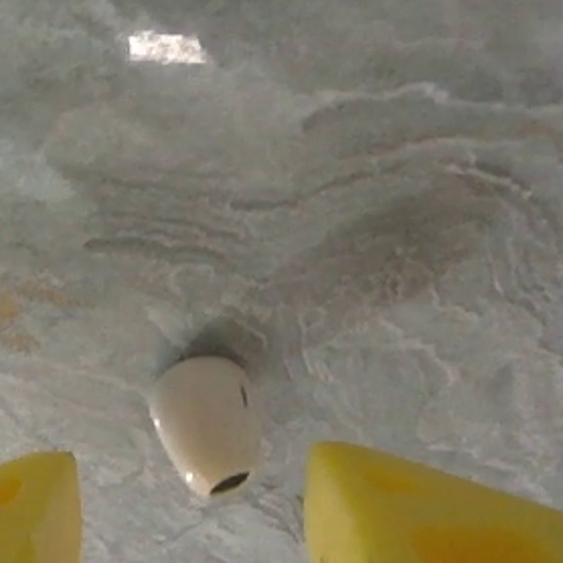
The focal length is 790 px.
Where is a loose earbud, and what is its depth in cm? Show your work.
Pixel: (203, 424)
Endpoints: (186, 359), (230, 490)
Span in the image = sqrt((230 - 186)^2 + (490 - 359)^2) = 138 px
True span ≈ 1.8 cm
Depth = focal length * true span / span in the image = 790 * 1.8 / 138 = 10.3 cm
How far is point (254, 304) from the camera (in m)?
0.105
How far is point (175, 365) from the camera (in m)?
0.114
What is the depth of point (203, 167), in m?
0.090
